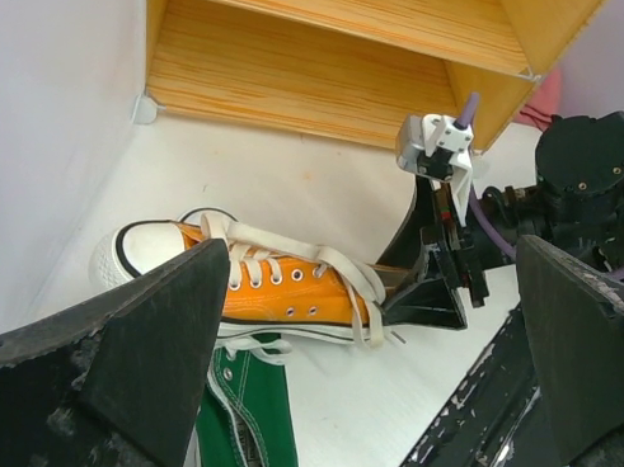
Relative to the camera, the green shoe at pixel 244,425 sits at a depth of 33 centimetres.
The arm's lateral step to align the jaws with the green shoe at pixel 244,425 is 9 centimetres left.
From the end effector fingertips to the orange shoe at pixel 291,286 it is 23 centimetres.
